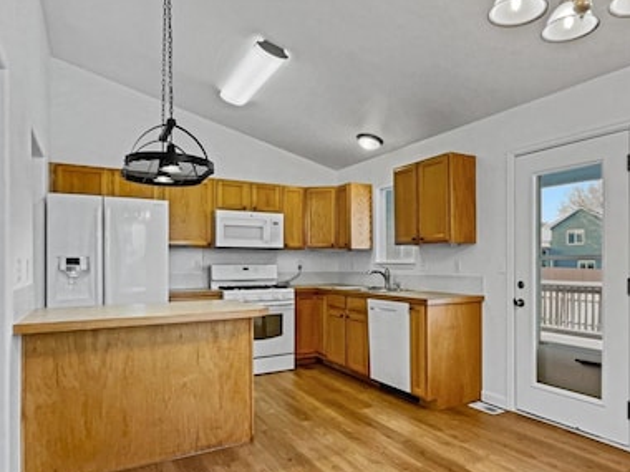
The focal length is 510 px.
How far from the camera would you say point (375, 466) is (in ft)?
9.86

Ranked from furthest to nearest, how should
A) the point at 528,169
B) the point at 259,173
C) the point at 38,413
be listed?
the point at 259,173, the point at 528,169, the point at 38,413

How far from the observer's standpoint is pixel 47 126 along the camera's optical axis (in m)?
4.90

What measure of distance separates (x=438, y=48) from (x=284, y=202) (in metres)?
3.13

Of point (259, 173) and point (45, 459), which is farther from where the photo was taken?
point (259, 173)

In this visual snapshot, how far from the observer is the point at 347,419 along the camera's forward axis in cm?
385

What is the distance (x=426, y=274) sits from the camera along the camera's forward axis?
16.0ft

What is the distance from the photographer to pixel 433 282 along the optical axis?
4780mm

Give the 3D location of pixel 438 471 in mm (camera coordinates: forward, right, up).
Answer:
(2884, 710, -1319)

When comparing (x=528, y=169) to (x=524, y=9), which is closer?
(x=524, y=9)

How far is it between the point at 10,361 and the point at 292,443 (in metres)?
1.69

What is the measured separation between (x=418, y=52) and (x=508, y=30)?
26.1 inches

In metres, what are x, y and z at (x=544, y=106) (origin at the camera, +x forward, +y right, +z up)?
(3.51, 1.70, 0.96)

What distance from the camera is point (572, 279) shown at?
11.0 feet

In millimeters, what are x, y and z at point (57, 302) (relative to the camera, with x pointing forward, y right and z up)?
(4445, -2021, -511)

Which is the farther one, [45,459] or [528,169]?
[528,169]

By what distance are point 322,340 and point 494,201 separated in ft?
8.48

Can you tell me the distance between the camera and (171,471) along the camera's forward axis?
3.15 m

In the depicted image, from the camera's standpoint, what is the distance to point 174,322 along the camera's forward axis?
3231 millimetres

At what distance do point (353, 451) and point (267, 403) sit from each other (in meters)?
1.27

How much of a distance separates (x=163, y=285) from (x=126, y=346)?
1.63m

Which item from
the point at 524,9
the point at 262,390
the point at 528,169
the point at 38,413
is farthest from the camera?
the point at 262,390

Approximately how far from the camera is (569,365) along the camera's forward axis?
3419mm
